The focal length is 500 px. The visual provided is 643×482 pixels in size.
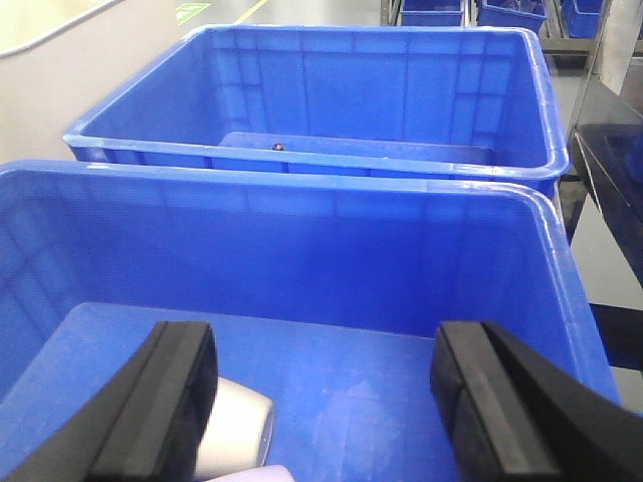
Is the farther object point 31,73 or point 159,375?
point 31,73

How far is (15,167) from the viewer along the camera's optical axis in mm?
403

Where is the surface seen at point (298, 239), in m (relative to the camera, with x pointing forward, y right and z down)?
(0.395, -0.017, 0.013)

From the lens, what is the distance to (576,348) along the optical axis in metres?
0.24

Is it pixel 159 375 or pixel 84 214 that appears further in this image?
pixel 84 214

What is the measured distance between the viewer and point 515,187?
346mm

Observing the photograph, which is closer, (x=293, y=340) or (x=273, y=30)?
(x=293, y=340)

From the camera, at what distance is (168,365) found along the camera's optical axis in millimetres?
95

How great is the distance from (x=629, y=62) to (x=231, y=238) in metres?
0.51

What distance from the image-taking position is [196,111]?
0.65m

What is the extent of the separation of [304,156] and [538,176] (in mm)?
176

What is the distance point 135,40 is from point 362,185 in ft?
1.33

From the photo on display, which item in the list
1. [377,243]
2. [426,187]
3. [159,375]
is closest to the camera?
[159,375]

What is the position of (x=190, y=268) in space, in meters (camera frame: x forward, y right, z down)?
(0.439, -0.114, 0.040)

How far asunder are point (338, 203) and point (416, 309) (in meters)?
0.12

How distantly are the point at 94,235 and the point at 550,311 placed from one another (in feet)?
1.18

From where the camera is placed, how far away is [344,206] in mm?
366

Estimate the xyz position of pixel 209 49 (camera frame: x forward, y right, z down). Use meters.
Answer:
(0.669, -0.148, -0.233)

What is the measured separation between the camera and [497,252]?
1.193ft

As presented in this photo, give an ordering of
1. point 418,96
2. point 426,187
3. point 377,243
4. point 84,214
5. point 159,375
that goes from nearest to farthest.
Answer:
point 159,375
point 426,187
point 377,243
point 84,214
point 418,96

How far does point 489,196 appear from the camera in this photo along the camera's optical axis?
34.2 centimetres

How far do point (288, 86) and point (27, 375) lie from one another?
1.523ft

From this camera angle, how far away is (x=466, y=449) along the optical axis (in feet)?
0.29
